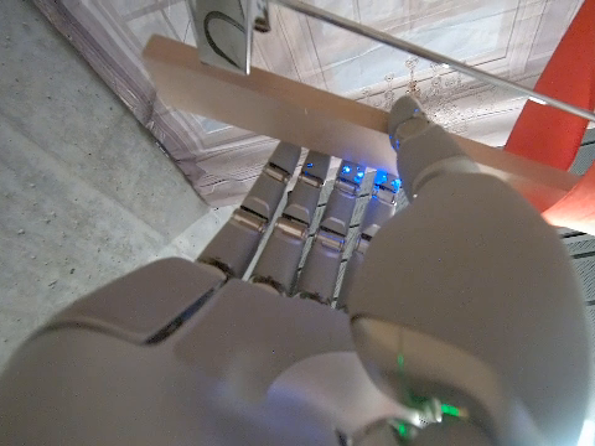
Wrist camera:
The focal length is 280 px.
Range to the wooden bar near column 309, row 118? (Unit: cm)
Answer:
Estimated at 12.8 cm.
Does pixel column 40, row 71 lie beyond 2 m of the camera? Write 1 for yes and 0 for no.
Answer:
0
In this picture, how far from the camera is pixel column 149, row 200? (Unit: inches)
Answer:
Roughly 31.2 in from the viewpoint.
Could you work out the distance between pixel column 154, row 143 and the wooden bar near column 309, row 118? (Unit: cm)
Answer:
83.8 cm or so.
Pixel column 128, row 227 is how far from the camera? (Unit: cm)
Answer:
Close to 71.9 cm.
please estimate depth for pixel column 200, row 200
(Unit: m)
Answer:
Estimated at 0.989 m.
